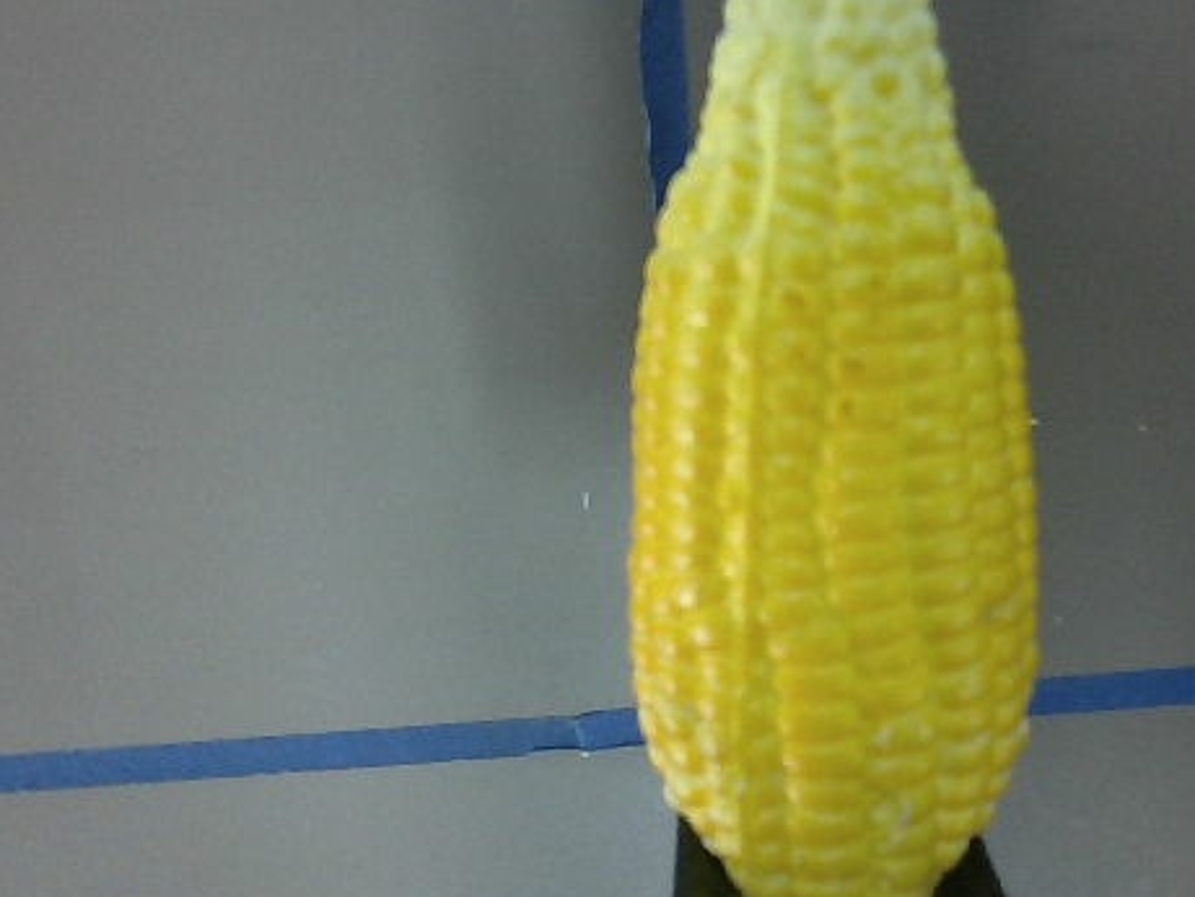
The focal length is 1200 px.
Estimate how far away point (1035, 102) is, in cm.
27.5
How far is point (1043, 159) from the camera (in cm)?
27.7
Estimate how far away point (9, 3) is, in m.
0.264
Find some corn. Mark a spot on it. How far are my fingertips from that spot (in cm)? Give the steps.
Where the fingertips would meet: pixel (820, 866), depth ≈ 16.0 cm
Corn: pixel (833, 561), depth ≈ 11.8 cm
Forward = object depth - fingertip depth = 11.8 - 16.0 = -4.2 cm
Right of the fingertips ≈ -0.2 cm
Down from the fingertips ≈ -4.5 cm
Total distance = √(forward² + right² + down²) = √((-4.2)² + (-0.2)² + (-4.5)²) = 6.2 cm
